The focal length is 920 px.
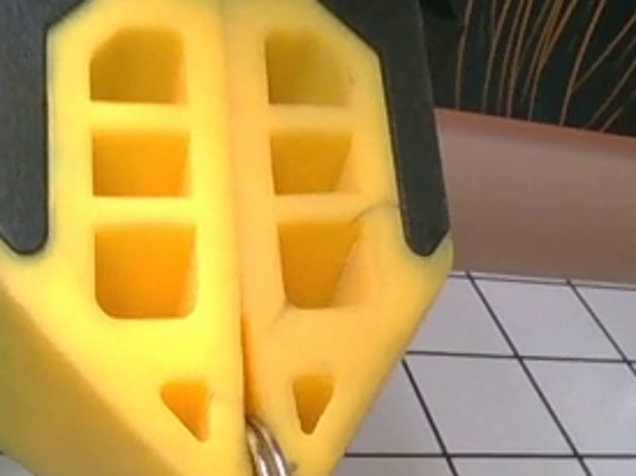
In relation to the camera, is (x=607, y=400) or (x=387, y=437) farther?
(x=607, y=400)

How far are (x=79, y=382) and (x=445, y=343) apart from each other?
621 millimetres

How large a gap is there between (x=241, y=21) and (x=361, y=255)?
1.19 inches

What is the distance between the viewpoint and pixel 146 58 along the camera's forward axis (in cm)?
10.4

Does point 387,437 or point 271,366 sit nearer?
point 271,366

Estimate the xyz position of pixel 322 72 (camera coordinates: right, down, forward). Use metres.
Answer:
(0.000, -0.020, 0.111)

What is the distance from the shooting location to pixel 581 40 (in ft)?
2.544

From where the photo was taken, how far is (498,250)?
0.866m

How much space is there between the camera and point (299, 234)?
0.100 metres

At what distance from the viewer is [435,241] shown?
104mm

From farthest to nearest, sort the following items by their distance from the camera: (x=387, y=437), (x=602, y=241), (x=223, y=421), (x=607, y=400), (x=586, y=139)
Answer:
1. (x=602, y=241)
2. (x=586, y=139)
3. (x=607, y=400)
4. (x=387, y=437)
5. (x=223, y=421)

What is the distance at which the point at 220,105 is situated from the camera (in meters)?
0.101

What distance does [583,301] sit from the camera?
797 millimetres

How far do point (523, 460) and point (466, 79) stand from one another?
0.323 m

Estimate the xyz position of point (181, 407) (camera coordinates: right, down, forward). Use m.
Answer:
(-0.014, 0.017, 0.090)

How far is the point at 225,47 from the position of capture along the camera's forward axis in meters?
0.104

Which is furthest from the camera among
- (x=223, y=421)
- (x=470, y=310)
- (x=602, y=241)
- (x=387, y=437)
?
(x=602, y=241)

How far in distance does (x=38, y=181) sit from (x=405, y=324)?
0.041 meters

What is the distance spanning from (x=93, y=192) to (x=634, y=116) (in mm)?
800

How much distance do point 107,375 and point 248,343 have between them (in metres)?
0.015

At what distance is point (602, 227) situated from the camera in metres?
0.891

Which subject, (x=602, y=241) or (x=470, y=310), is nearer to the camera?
(x=470, y=310)

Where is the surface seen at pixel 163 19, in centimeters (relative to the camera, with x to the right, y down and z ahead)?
(-1.7, -2.4, 10.2)
